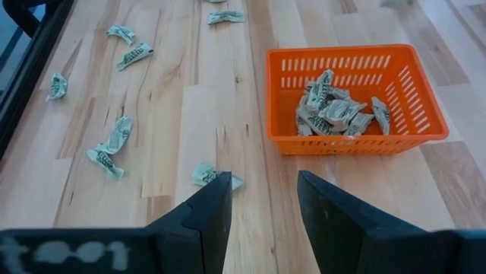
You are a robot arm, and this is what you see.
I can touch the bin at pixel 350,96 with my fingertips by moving 11.7 centimetres right, 0.3 centimetres up and 20.0 centimetres forward.
